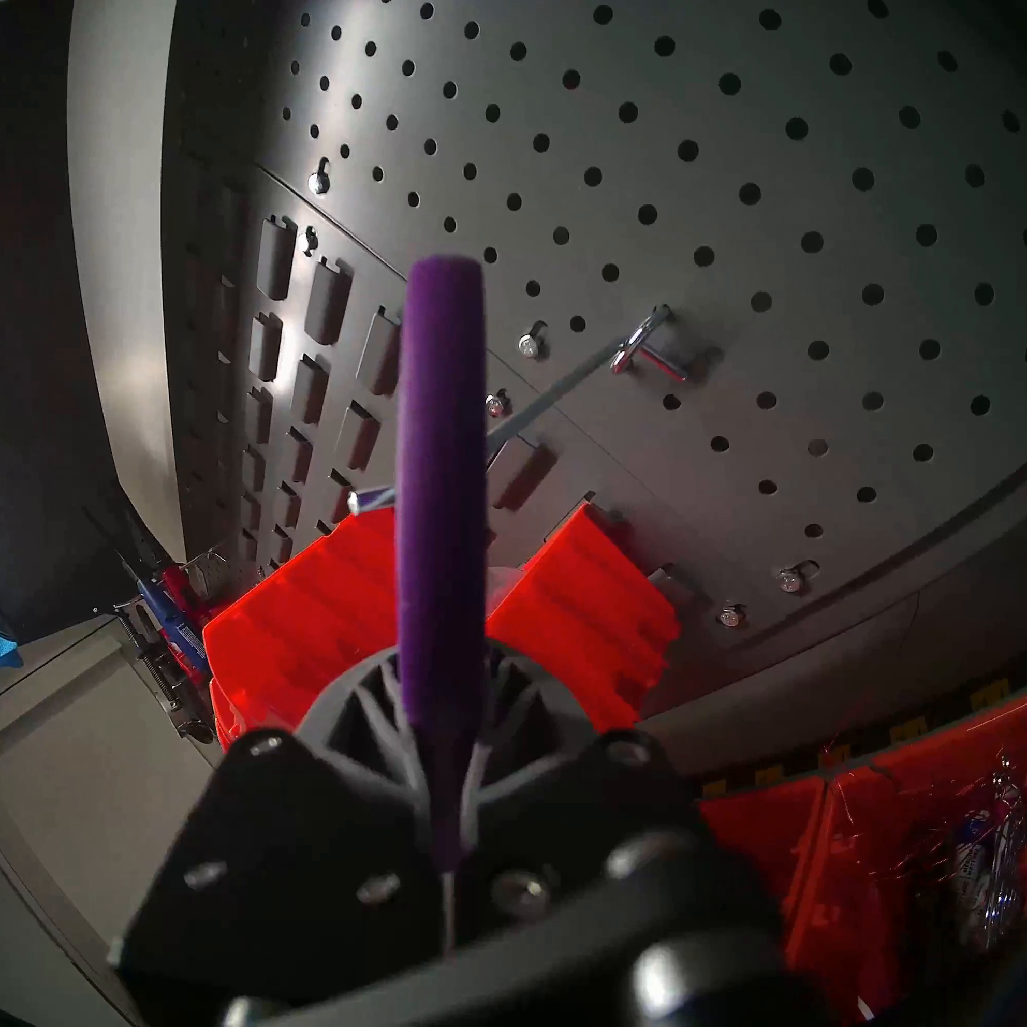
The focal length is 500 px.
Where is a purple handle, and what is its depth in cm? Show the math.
Pixel: (439, 467)
Opposite edges: (396, 561), (485, 562)
Size in the image = sqrt((485 - 396)^2 + (562 - 561)^2) = 89 px
Real size: about 1.4 cm
Distance = focal length * real size / size in the image = 500 * 1.4 / 89 = 7.9 cm
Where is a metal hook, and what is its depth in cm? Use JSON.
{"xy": [641, 338], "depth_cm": 17.9}
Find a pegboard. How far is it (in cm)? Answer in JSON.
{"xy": [795, 216], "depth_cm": 13.9}
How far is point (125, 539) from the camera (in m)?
0.948
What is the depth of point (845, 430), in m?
0.161
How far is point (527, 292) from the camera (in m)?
0.215
